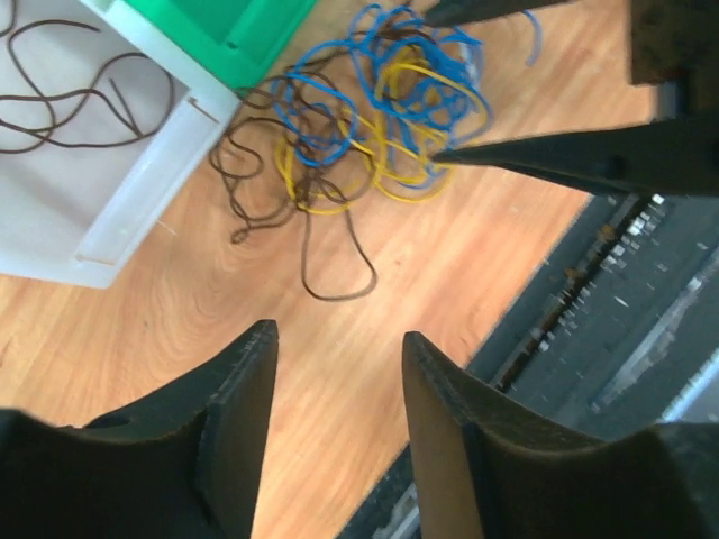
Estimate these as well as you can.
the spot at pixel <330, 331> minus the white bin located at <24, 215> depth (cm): 7.5
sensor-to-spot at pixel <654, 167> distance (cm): 13.8
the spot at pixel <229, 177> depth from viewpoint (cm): 27.1
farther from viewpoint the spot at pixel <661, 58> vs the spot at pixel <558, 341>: spot at pixel <558, 341>
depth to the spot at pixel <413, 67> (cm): 25.4
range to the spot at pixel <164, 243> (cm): 27.5
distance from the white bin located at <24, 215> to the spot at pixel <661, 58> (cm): 28.0
